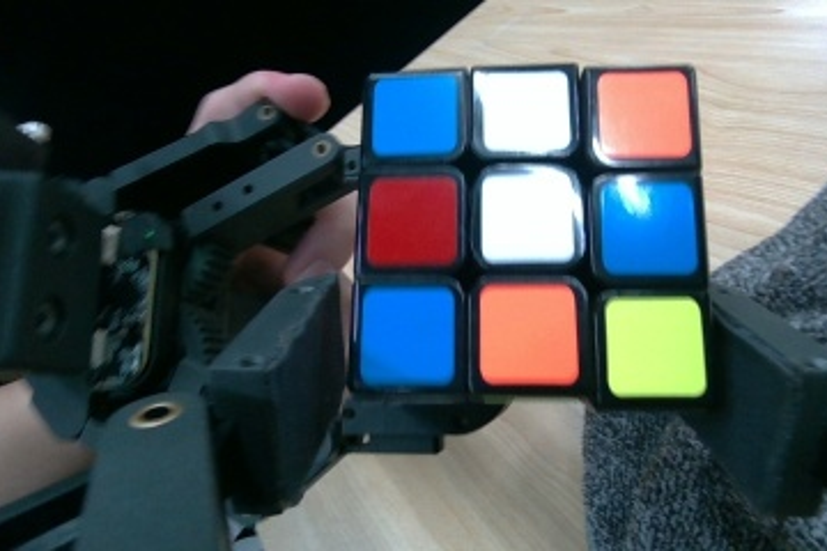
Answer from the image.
What's the grasp width for the cube at (529, 230)? About 1.6 centimetres, judging by the image.
Depth estimate for the cube at (529, 230), please. It's about 7.8 centimetres away.
